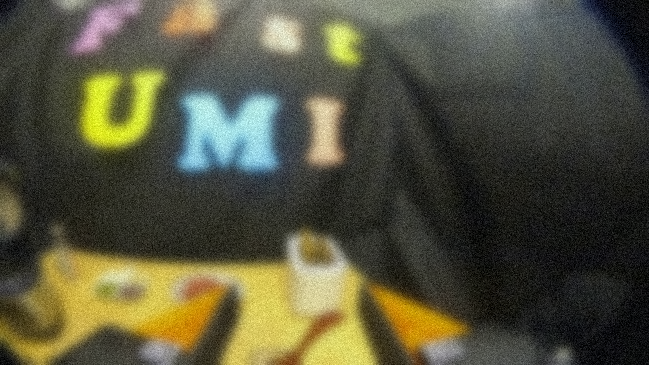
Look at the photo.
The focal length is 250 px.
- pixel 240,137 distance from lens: 83.7 centimeters
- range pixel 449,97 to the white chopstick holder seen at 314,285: 90.9 centimeters
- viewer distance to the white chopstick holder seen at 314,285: 47.4 centimeters
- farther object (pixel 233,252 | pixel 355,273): Pixel 233,252
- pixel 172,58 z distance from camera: 68.1 centimeters
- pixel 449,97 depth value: 84.3 centimeters
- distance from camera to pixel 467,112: 78.0 centimeters
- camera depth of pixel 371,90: 108.8 centimeters
